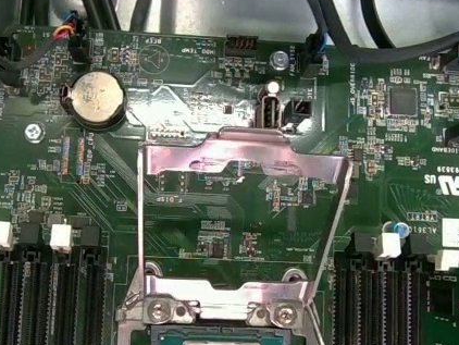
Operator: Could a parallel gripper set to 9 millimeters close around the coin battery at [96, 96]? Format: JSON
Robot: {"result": false}
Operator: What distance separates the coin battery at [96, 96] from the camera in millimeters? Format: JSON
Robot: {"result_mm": 162}
